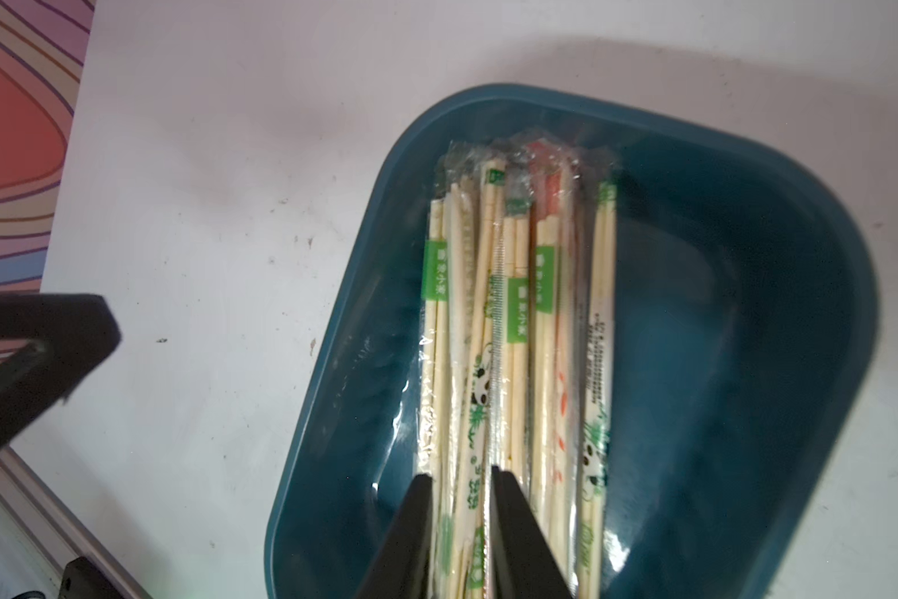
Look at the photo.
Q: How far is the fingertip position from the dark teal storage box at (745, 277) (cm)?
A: Around 14.4 centimeters
